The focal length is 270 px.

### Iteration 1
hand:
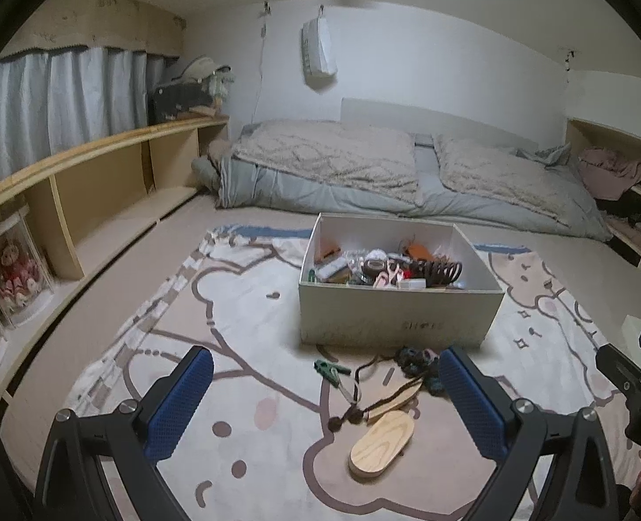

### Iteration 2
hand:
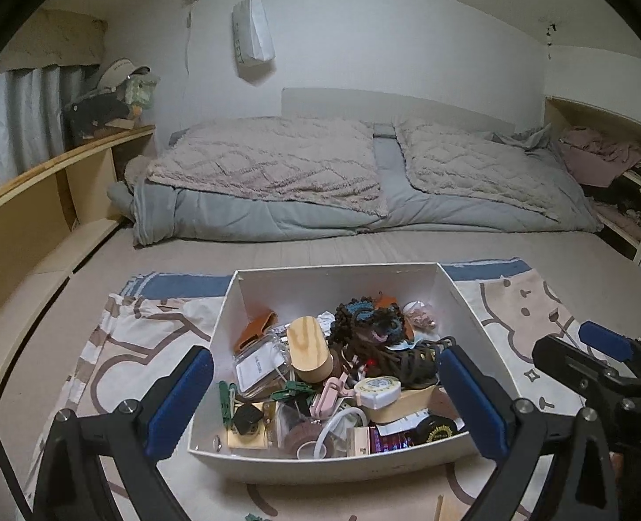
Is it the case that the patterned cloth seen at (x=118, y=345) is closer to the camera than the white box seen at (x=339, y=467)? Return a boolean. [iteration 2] false
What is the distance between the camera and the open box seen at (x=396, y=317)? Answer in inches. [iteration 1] roughly 14.2 inches
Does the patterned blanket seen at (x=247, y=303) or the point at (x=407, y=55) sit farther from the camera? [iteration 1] the point at (x=407, y=55)
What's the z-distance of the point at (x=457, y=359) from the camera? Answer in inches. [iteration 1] roughly 3.6 inches
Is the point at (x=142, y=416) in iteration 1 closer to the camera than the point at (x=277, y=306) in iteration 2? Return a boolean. true
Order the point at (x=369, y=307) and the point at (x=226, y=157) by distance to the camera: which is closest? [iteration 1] the point at (x=369, y=307)
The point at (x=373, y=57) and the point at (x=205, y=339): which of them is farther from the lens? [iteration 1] the point at (x=373, y=57)
